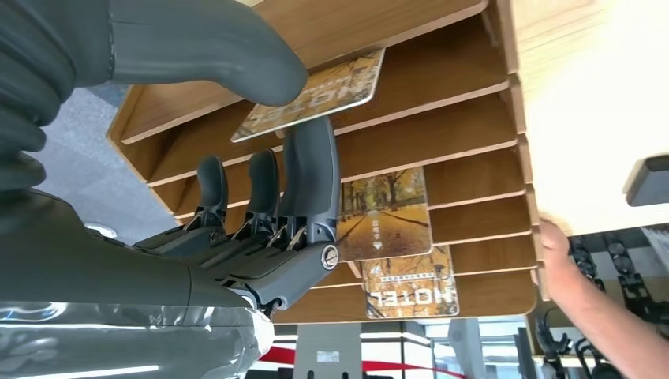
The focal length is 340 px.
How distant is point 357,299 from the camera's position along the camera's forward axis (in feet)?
0.46

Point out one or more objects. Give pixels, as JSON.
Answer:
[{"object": "rack", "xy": [441, 118]}, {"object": "card printed HOTEL", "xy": [330, 91]}]
